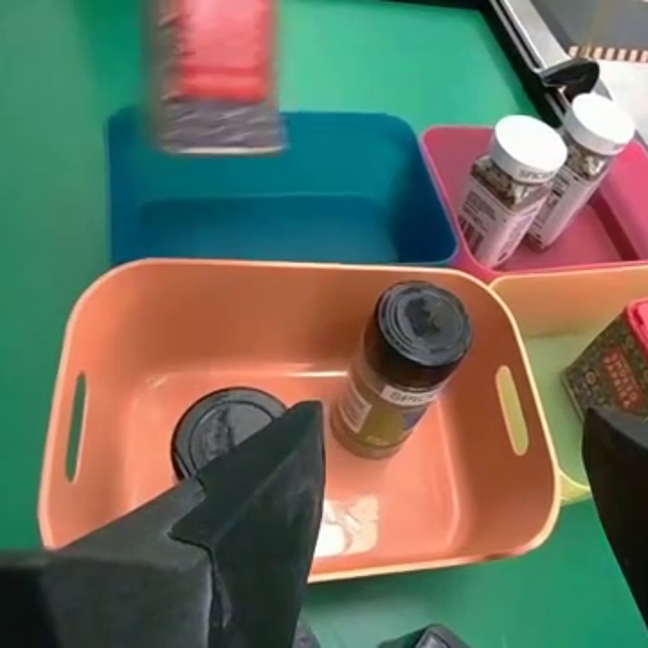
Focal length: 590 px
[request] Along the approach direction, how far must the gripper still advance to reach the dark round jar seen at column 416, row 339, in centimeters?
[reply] ~13.5 cm
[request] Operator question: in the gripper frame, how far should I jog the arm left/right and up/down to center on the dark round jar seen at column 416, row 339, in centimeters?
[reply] left by 0.5 cm, down by 3.6 cm
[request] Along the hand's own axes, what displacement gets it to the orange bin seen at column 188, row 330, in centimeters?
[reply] left by 12.3 cm, down by 5.3 cm, forward by 18.8 cm
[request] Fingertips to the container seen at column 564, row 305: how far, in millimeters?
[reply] ~283 mm
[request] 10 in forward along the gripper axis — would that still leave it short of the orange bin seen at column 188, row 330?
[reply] no
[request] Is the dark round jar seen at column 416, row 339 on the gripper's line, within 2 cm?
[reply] no
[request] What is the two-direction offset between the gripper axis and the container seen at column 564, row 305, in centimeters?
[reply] right by 9.2 cm, down by 6.3 cm
